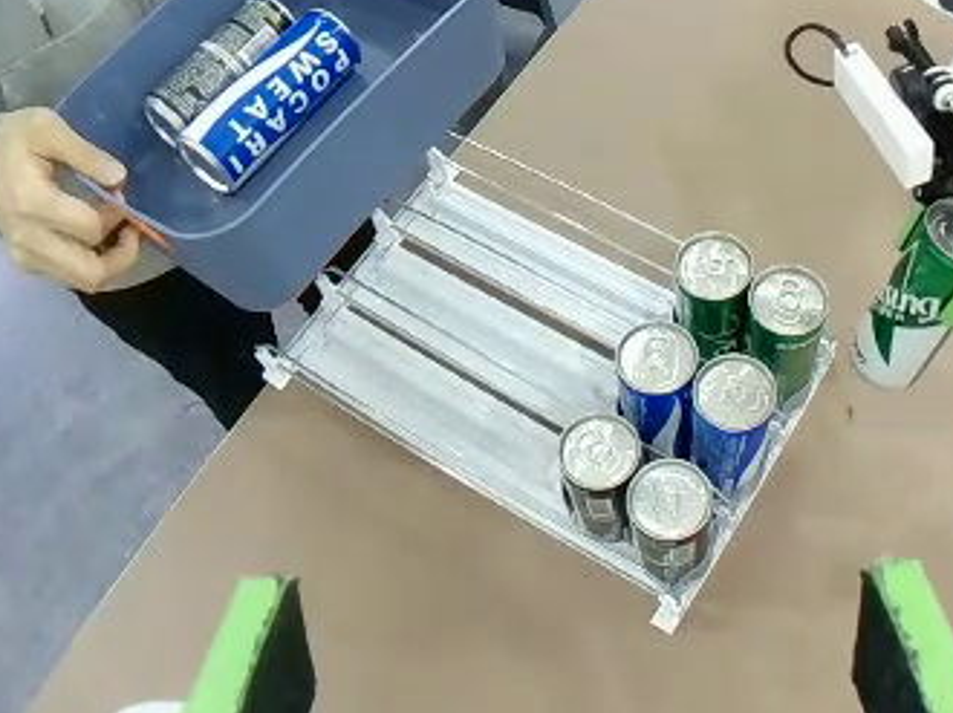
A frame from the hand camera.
The distance of the blue can at 238,134 from the green can at 789,307 is about 37 cm.
The green can at 789,307 is approximately 5 cm in width.
